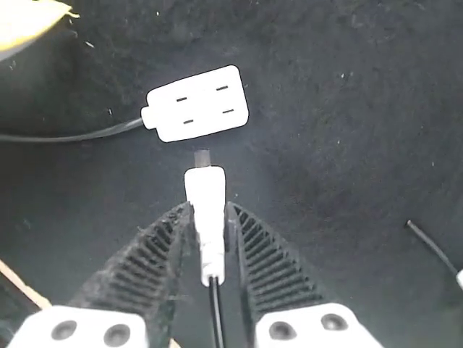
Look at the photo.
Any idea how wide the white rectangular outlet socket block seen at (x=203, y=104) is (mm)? 31 mm
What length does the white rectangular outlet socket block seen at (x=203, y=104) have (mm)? 56 mm
